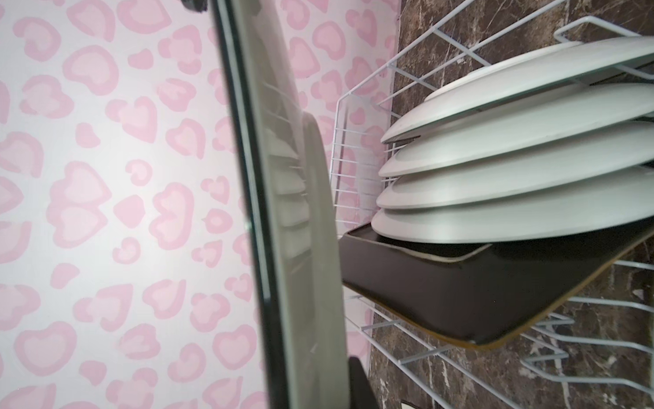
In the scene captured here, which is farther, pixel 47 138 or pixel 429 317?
pixel 47 138

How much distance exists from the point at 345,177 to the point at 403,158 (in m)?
0.370

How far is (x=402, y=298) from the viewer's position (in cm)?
15.6

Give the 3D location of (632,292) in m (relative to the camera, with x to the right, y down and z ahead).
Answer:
(0.232, 0.062, 0.227)

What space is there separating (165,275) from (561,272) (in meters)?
0.508

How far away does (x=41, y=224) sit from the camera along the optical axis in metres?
0.428

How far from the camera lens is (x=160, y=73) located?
0.484 meters

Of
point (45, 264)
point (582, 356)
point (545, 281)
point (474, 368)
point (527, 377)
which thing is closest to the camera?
point (545, 281)

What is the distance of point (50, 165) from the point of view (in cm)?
43.3

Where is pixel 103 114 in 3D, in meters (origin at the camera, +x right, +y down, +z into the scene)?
(-0.349, -0.131, 0.457)

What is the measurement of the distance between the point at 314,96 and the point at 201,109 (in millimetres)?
205

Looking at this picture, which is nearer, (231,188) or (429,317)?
(429,317)

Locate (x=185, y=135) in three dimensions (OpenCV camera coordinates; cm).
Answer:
(-23.9, -10.8, 49.4)

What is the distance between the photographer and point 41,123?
43.1cm

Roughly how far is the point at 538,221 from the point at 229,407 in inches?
21.36

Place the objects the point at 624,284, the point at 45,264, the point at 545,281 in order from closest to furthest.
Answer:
the point at 545,281
the point at 624,284
the point at 45,264

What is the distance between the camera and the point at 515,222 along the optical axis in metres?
0.153

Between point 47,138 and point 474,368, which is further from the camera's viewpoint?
point 47,138

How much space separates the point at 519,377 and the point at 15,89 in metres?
0.730

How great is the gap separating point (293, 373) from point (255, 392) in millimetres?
552

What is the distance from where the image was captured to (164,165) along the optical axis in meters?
0.482

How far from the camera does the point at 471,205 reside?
6.62 inches

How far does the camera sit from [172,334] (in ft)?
1.564
